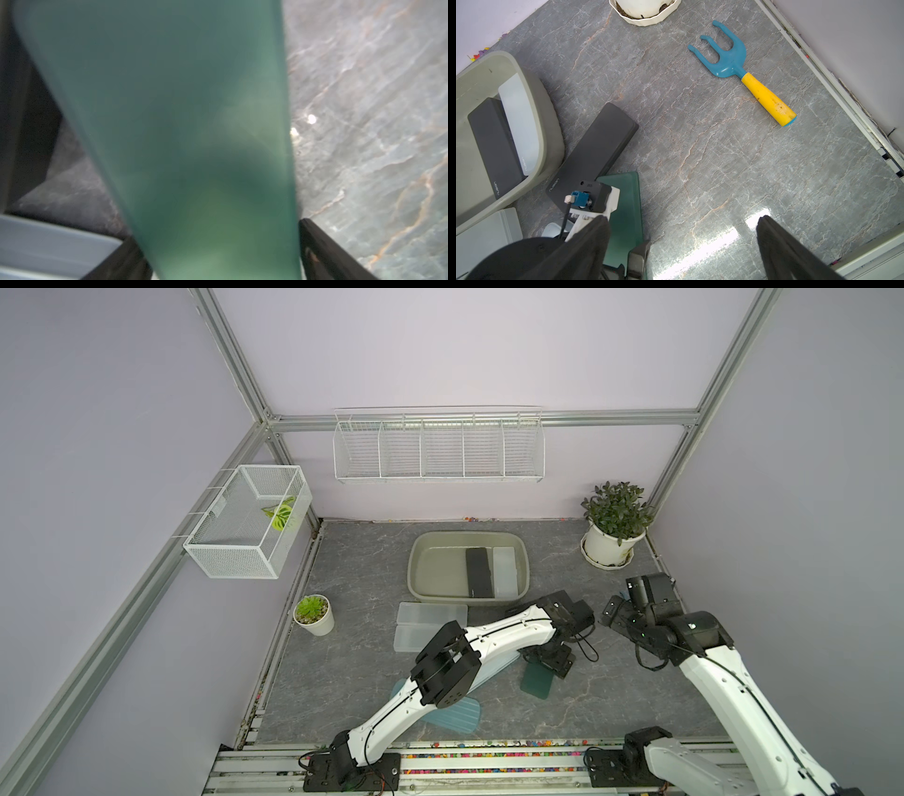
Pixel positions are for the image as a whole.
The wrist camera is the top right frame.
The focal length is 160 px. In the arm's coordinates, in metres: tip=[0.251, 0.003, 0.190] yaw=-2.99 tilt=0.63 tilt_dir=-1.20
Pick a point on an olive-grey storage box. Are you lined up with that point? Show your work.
Olive-grey storage box: pixel (548, 102)
Going straight down, the gripper lands at: (697, 184)
Error right in the picture ≈ -0.294 m
Error up in the picture ≈ 0.140 m
Picture right, in the arm's axes = (cos(yaw), sin(yaw)) = (cos(-2.99), sin(-2.99)) = (-0.989, -0.151)
Picture up, in the arm's axes = (-sin(yaw), cos(yaw)) = (0.151, -0.989)
Move = error right × picture right + error up × picture up = -0.294 × (-0.989, -0.151) + 0.140 × (0.151, -0.989) = (0.312, -0.094) m
New position = tip + move = (0.251, 0.003) + (0.312, -0.094) = (0.563, -0.091) m
Distance to move = √(0.312² + (-0.094)²) = 0.326 m
Lined up (within 0.02 m)? 0.326 ≥ 0.02, so no
